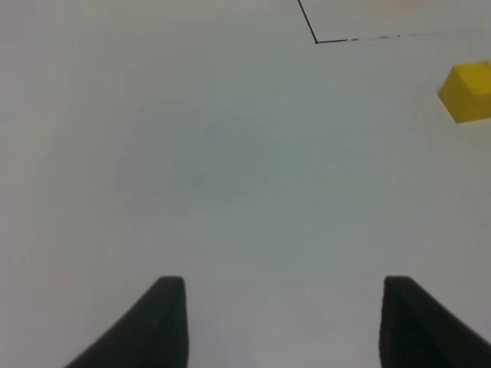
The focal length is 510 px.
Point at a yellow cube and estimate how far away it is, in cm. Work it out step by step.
Location: (473, 90)
Edge pixels: (455, 66), (490, 116)
Span in the image = √((490 − 455)² + (116 − 66)²) = 61 px
Real span ≈ 5.7 cm
Distance = focal length × real span ÷ span in the image = 510 × 5.7 ÷ 61 = 47.7 cm
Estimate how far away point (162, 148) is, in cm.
44.7
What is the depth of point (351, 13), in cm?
57.3
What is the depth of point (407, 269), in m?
0.390
